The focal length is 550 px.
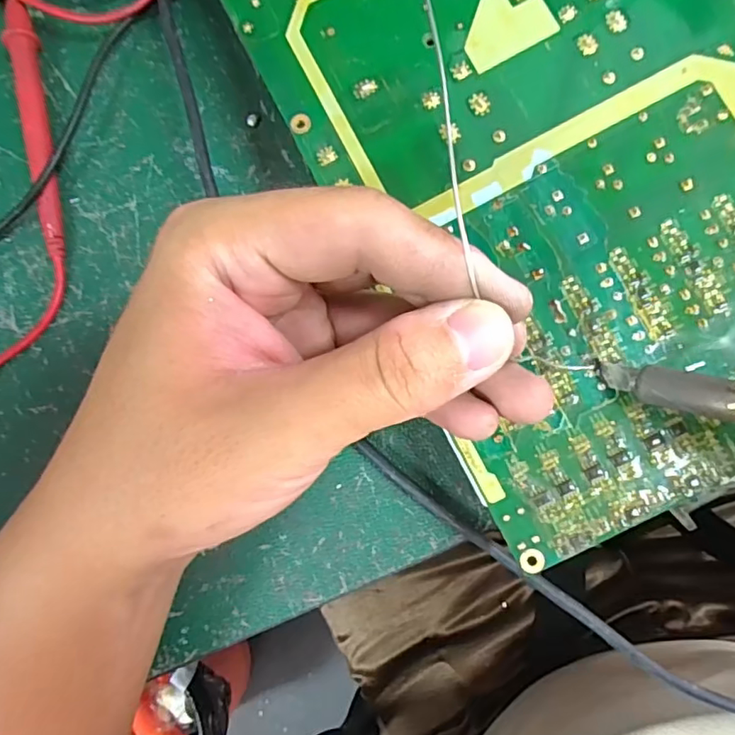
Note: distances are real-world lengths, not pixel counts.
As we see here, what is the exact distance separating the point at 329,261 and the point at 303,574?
0.140 metres

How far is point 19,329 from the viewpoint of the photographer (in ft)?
0.810

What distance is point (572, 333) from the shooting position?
0.186 metres

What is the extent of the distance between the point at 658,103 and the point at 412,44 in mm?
88

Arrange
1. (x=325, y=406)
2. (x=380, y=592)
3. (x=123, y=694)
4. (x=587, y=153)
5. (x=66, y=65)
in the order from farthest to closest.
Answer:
1. (x=380, y=592)
2. (x=66, y=65)
3. (x=587, y=153)
4. (x=123, y=694)
5. (x=325, y=406)

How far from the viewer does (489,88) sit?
202mm

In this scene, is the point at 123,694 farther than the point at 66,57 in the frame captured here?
No

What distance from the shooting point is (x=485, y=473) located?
0.183m

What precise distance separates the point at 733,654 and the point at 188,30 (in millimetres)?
444

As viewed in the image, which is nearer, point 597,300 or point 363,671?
point 597,300

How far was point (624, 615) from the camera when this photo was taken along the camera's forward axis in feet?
1.254

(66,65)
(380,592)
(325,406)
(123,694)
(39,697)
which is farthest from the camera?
(380,592)

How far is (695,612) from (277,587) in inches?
12.11

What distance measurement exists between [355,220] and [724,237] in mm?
135

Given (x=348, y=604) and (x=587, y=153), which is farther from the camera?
(x=348, y=604)

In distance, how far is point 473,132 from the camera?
20.0 centimetres

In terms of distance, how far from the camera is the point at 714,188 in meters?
0.189

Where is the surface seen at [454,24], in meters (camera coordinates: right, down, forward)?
(0.031, -0.123, 0.206)

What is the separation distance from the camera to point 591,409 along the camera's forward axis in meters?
0.182

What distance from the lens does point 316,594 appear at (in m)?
0.214

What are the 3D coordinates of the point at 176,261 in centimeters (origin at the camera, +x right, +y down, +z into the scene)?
(-4.4, -2.4, 12.8)

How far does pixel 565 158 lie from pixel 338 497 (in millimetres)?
149

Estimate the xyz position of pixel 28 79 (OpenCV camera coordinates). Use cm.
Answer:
(-15.4, -13.0, 25.5)
